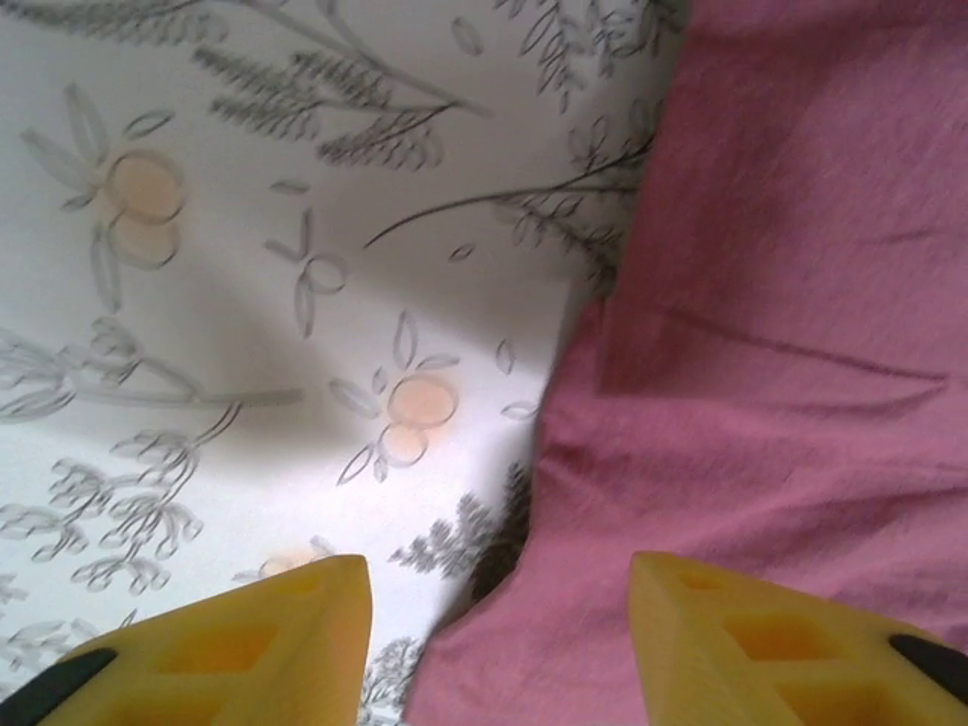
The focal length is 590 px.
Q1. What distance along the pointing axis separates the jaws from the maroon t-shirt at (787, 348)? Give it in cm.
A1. 1.7 centimetres.

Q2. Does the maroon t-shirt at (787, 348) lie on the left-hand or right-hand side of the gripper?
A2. Right.

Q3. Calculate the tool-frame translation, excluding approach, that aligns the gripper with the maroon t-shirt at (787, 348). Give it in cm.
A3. 4.6 centimetres to the right, then 3.3 centimetres up.

